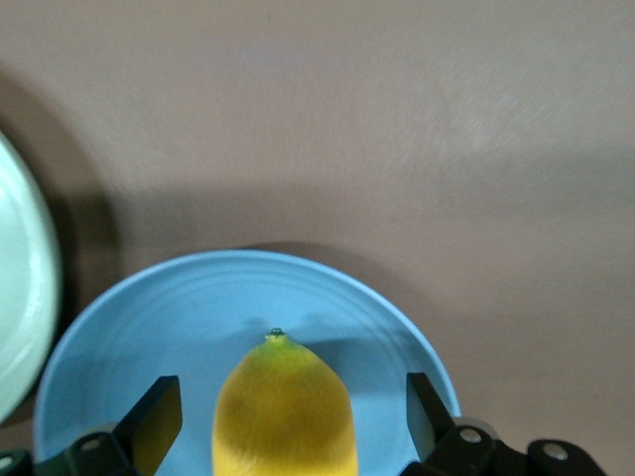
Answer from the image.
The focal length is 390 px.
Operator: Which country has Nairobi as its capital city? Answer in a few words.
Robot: Kenya
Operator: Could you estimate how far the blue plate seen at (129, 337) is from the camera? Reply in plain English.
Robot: Roughly 182 millimeters from the viewpoint.
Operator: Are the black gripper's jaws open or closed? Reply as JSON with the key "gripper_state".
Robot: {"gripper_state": "open"}
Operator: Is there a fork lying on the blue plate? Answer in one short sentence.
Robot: No, there is no fork to be seen on the blue plate.
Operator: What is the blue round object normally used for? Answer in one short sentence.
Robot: It is normally used for holding or serving food.
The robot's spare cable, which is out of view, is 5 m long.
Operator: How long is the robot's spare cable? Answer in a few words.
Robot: 5 m
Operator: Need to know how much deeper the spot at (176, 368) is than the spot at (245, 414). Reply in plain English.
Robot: I'd say 49 millimeters.
